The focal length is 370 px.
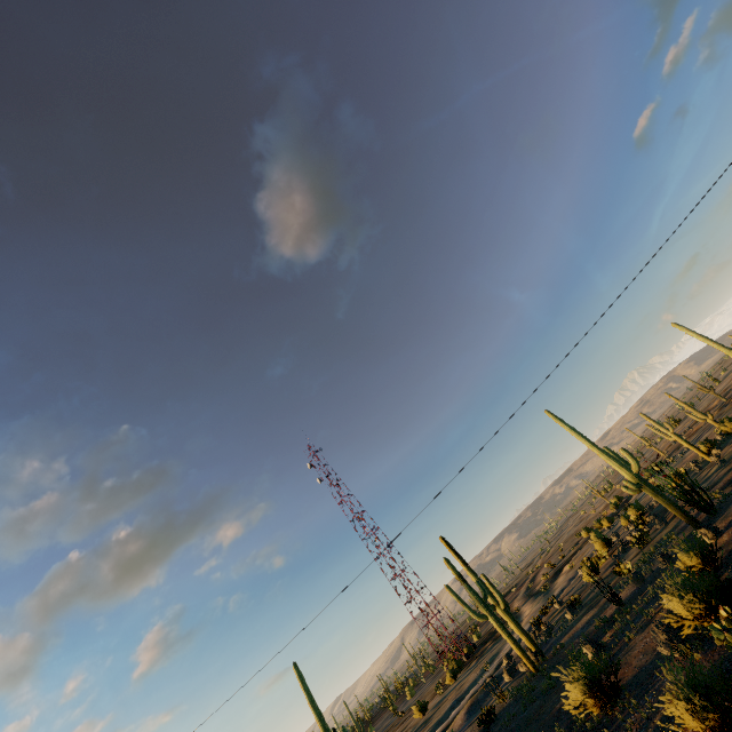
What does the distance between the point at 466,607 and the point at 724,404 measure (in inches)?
3408

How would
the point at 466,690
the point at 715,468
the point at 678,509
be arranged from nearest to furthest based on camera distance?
the point at 678,509 → the point at 715,468 → the point at 466,690

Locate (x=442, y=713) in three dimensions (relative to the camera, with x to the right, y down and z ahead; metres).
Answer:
(8.36, 38.17, 40.25)

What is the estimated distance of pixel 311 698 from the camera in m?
23.2

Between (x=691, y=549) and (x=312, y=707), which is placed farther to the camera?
(x=312, y=707)

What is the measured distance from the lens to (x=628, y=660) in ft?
49.4

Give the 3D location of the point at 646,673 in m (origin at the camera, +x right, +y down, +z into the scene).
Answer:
(10.02, 10.95, 13.05)

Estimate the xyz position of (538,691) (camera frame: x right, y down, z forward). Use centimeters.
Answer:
(963, 1820, 2047)

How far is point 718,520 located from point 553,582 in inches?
2219

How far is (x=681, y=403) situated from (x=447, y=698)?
49.6 m

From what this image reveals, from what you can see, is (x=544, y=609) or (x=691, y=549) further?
(x=544, y=609)

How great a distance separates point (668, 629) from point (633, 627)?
260 inches

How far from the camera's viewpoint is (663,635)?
41.2 feet

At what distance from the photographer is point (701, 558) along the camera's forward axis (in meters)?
15.2

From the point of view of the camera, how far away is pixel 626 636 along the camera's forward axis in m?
16.7

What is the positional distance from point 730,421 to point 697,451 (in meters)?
7.23

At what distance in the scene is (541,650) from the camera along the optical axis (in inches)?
1012

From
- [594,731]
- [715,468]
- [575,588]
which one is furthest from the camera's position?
[575,588]

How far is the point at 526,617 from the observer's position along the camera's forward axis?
176ft

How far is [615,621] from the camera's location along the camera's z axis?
19.8m

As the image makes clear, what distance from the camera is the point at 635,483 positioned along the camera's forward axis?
23.2 m

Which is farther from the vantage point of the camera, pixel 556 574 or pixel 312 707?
pixel 556 574

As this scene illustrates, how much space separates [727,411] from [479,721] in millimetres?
73375
